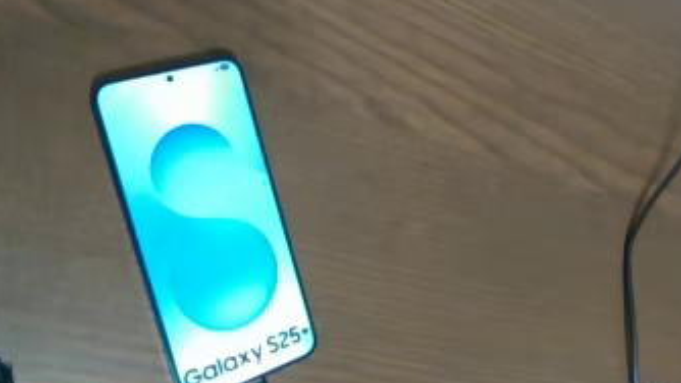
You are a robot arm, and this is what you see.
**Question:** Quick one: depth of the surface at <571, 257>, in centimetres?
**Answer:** Roughly 45.1 centimetres.

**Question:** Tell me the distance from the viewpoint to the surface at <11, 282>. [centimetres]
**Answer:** Roughly 27.9 centimetres.

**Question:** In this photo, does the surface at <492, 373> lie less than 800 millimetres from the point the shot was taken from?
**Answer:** Yes.

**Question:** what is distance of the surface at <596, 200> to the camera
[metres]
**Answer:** Roughly 0.466 metres.

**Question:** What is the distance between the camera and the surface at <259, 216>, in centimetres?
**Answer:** Roughly 32.8 centimetres.

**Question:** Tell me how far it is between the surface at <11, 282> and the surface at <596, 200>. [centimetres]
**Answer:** Roughly 37.2 centimetres.

